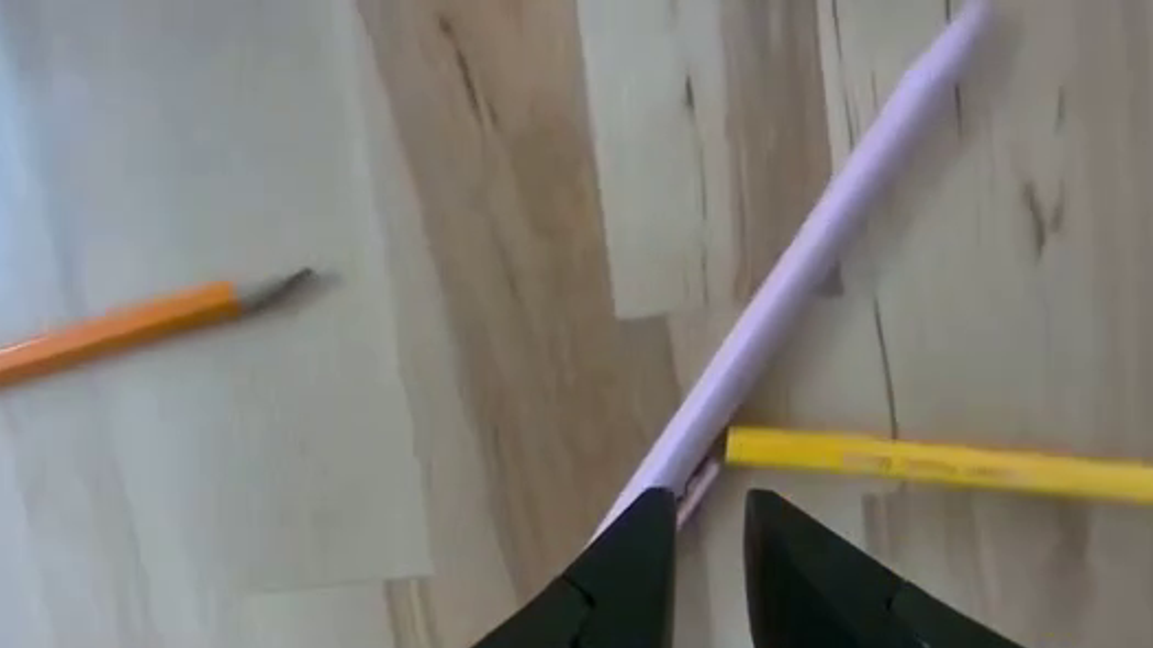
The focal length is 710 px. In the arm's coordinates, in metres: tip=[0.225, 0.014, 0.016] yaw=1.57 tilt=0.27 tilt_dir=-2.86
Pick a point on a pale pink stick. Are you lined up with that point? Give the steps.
Pale pink stick: pixel (730, 374)
Going straight down, the gripper lands at: (719, 482)
Gap right in the picture ≈ 0.002 m
Gap up in the picture ≈ 0.022 m
Picture right, in the arm's axes = (cos(yaw), sin(yaw)) = (cos(1.57), sin(1.57)) = (0.001, 1.000)
Picture up, in the arm's axes = (-sin(yaw), cos(yaw)) = (-1.000, 0.001)
Move = gap right × picture right + gap up × picture up = 0.002 × (0.001, 1.000) + 0.022 × (-1.000, 0.001) = (-0.022, 0.002) m
Target = tip + move = (0.225, 0.014) + (-0.022, 0.002) = (0.203, 0.016) m
Length of the move = √((-0.022)² + 0.002²) = 0.022 m
Lined up (within 0.02 m)? 0.022 ≥ 0.02, so no
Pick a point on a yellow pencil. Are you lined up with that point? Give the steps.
Yellow pencil: pixel (853, 453)
Going straight down, the gripper lands at: (719, 482)
Gap right in the picture ≈ 0.025 m
Gap up in the picture ≈ 0.007 m
Picture right, in the arm's axes = (cos(yaw), sin(yaw)) = (cos(1.57), sin(1.57)) = (0.001, 1.000)
Picture up, in the arm's axes = (-sin(yaw), cos(yaw)) = (-1.000, 0.001)
Move = gap right × picture right + gap up × picture up = 0.025 × (0.001, 1.000) + 0.007 × (-1.000, 0.001) = (-0.007, 0.025) m
Target = tip + move = (0.225, 0.014) + (-0.007, 0.025) = (0.218, 0.039) m
Length of the move = √((-0.007)² + 0.025²) = 0.026 m
Lined up (within 0.02 m)? 0.026 ≥ 0.02, so no
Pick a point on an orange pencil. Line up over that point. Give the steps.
Orange pencil: pixel (194, 308)
Going straight down, the gripper lands at: (719, 482)
Gap right in the picture ≈ -0.107 m
Gap up in the picture ≈ 0.036 m
Picture right, in the arm's axes = (cos(yaw), sin(yaw)) = (cos(1.57), sin(1.57)) = (0.001, 1.000)
Picture up, in the arm's axes = (-sin(yaw), cos(yaw)) = (-1.000, 0.001)
Move = gap right × picture right + gap up × picture up = -0.107 × (0.001, 1.000) + 0.036 × (-1.000, 0.001) = (-0.036, -0.107) m
Target = tip + move = (0.225, 0.014) + (-0.036, -0.107) = (0.189, -0.093) m
Length of the move = √((-0.036)² + (-0.107)²) = 0.113 m
Already lined up (within 0.02 m)? 0.113 ≥ 0.02, so no
